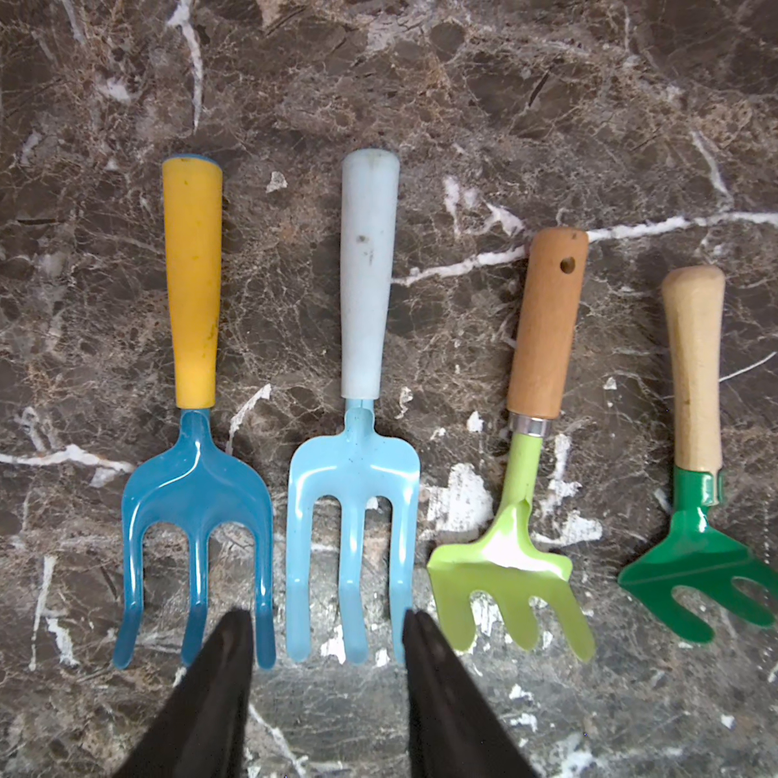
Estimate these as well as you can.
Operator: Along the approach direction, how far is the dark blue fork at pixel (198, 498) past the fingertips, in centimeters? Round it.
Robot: Around 10 cm
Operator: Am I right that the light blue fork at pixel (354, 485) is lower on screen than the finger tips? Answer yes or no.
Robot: No
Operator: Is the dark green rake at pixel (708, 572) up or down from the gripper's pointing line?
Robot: Down
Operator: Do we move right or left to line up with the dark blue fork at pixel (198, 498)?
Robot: Left
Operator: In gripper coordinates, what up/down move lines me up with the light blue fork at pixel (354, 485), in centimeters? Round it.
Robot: Down by 4 cm
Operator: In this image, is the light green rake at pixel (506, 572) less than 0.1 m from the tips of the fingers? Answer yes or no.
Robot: No
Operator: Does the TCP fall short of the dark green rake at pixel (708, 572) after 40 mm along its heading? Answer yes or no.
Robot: Yes
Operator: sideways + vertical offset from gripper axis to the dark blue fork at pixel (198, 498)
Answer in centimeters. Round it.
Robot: Left by 6 cm; down by 5 cm
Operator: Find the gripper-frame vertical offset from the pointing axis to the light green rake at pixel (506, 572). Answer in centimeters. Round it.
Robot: Down by 9 cm
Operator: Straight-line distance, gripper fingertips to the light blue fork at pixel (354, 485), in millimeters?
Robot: Around 114 mm
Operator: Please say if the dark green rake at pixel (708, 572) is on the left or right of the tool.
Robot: Right
